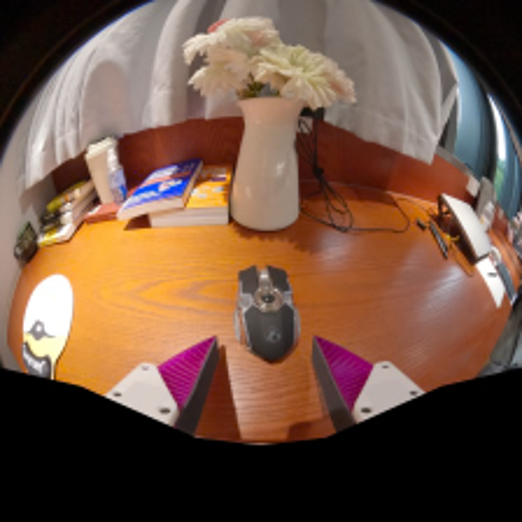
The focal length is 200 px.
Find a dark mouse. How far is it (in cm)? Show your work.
Location: (266, 315)
Edges: (236, 313), (297, 313)
Size in the image = 297 - 236 = 61 px
Actual size: about 6.2 cm
Depth = focal length * actual size / size in the image = 200 * 6.2 / 61 = 20.3 cm
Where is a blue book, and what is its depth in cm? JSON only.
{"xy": [168, 187], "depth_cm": 34.3}
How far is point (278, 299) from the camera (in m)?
0.209
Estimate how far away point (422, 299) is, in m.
0.252
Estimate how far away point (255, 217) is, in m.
0.330
